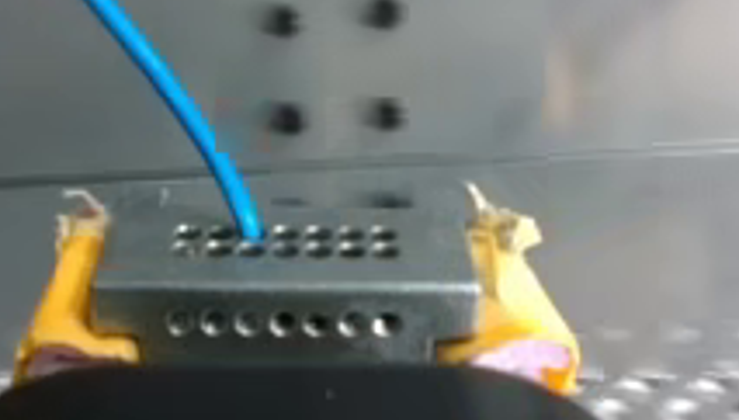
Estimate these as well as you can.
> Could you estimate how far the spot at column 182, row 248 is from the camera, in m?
0.119
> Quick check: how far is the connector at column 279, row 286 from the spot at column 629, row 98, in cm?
23.3
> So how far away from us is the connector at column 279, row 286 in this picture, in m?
0.112
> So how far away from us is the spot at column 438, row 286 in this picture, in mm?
114
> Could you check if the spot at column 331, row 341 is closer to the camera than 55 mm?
no
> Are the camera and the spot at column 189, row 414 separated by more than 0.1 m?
no
